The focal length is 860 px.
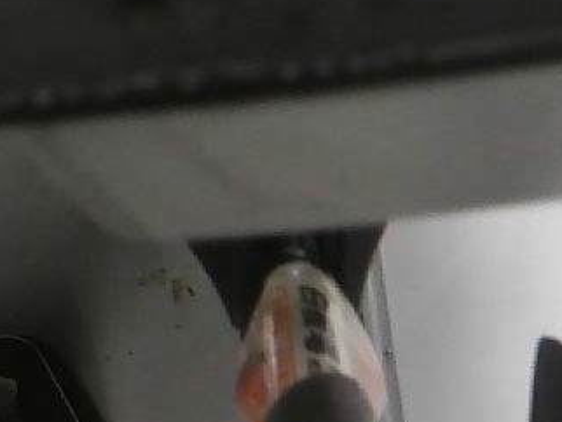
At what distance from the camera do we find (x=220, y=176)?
0.075m

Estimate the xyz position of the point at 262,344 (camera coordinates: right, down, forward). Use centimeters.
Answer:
(-0.4, 2.6, 16.6)

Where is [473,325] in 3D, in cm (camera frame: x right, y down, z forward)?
(9.5, 5.6, 42.5)

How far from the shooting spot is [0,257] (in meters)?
1.179

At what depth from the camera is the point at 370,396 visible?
0.160 metres

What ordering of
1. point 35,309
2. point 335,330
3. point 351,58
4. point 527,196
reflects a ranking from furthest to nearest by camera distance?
point 35,309
point 335,330
point 527,196
point 351,58

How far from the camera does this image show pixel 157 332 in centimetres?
117.1

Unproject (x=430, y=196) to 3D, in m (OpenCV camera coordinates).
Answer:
(0.015, -0.001, 0.085)

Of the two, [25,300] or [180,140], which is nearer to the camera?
[180,140]

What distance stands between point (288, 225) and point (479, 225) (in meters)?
0.361

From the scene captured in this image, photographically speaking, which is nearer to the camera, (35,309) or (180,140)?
(180,140)

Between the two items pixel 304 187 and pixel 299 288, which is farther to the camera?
pixel 299 288

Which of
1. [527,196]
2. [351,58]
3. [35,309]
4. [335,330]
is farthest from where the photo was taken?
[35,309]

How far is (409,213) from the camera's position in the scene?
0.088 m

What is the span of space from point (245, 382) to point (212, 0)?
116 mm

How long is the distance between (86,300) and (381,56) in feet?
3.784

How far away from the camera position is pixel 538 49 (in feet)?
0.203

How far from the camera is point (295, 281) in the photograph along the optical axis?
0.577ft

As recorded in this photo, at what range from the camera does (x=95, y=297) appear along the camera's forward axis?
1177 millimetres

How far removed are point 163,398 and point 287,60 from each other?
1.117 meters

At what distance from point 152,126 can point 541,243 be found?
1.196ft

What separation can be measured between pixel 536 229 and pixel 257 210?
348 mm

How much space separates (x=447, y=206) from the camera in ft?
0.287
